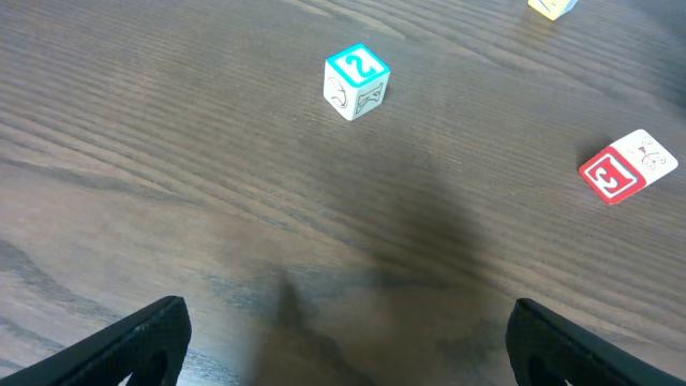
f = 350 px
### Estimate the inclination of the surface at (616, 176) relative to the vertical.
~1 degree

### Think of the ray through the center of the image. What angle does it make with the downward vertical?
~28 degrees

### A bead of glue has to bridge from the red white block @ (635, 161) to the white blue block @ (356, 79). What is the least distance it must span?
~5.3 inches

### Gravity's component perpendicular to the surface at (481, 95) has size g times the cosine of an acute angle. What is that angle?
~0 degrees

